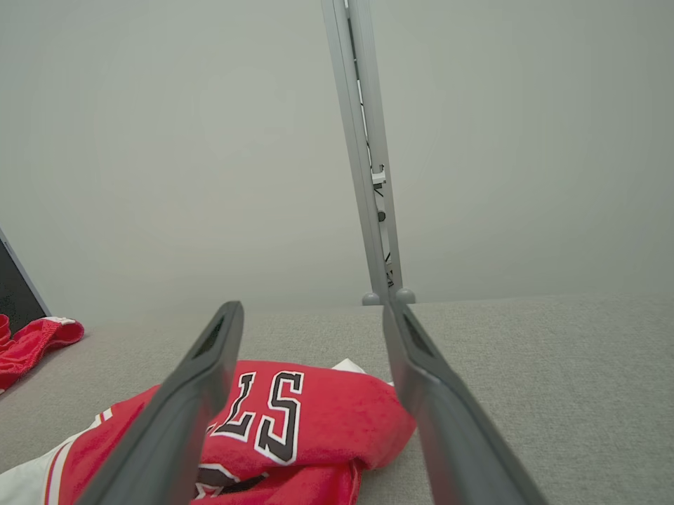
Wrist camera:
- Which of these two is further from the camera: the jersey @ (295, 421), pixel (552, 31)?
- pixel (552, 31)
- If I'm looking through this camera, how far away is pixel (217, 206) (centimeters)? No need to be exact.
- 73 centimeters
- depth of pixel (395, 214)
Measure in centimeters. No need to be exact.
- 68 centimeters
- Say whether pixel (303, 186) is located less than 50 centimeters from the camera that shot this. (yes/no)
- no
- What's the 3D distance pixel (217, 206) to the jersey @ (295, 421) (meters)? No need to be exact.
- 0.62 meters
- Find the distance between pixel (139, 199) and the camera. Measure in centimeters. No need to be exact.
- 75 centimeters
